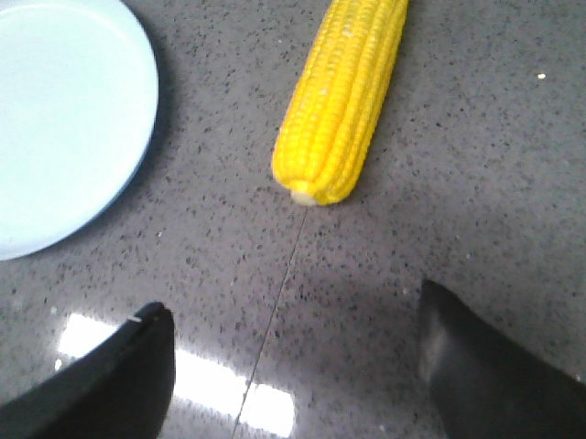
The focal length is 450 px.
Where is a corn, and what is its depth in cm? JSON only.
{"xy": [328, 125], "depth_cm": 22.9}
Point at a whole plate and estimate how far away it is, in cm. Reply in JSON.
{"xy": [80, 87], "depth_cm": 29.0}
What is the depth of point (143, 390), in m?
0.10
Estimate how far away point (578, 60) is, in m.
0.28
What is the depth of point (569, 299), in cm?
24.9
